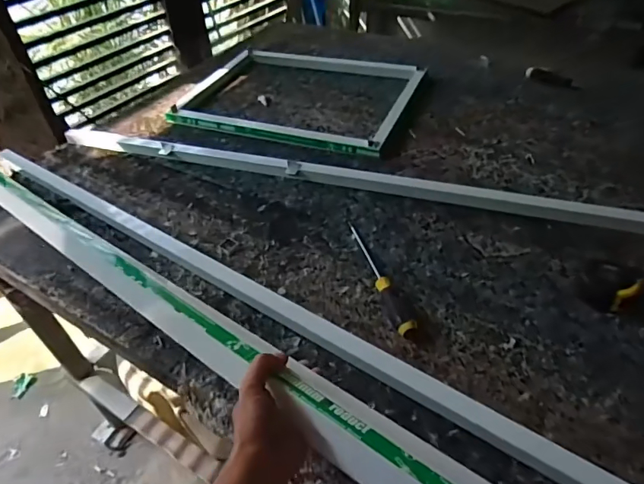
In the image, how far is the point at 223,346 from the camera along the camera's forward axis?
1.599 ft

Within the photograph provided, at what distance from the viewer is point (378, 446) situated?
1.347 ft

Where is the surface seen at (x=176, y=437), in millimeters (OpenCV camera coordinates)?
(-375, 503, 1156)

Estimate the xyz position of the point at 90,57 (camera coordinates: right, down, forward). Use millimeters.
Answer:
(-1082, -860, 2037)

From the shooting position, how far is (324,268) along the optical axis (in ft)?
2.38

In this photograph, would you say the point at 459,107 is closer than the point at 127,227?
No

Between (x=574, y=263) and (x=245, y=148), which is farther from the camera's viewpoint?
(x=245, y=148)

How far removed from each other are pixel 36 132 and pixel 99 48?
0.95m

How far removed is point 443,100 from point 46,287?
36.99 inches

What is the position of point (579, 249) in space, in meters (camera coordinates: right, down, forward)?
(0.393, 0.012, 0.708)

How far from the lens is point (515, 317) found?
63.4 cm

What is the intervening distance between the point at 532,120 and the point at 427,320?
631 mm

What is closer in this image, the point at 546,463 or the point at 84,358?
the point at 546,463

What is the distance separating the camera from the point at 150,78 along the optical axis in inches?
89.58

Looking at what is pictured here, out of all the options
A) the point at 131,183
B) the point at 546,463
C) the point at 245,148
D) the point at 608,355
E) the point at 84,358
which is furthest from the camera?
the point at 84,358

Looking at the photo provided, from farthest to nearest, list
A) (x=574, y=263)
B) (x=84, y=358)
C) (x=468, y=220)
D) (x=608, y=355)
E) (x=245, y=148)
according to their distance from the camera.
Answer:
(x=84, y=358) > (x=245, y=148) > (x=468, y=220) > (x=574, y=263) > (x=608, y=355)

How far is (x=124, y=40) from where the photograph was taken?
7.190 ft

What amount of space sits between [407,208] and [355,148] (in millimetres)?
194

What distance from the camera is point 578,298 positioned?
0.66m

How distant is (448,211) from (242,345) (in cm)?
47.4

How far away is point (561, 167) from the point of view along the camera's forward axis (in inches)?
34.03

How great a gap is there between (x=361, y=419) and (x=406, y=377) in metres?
0.15

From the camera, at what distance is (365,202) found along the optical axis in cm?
83.7
